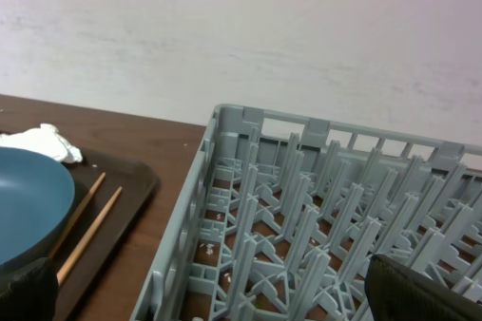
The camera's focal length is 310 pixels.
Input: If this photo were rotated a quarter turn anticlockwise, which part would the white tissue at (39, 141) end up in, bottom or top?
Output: Bottom.
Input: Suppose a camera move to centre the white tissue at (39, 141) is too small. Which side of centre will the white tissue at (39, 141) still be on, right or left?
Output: Left.
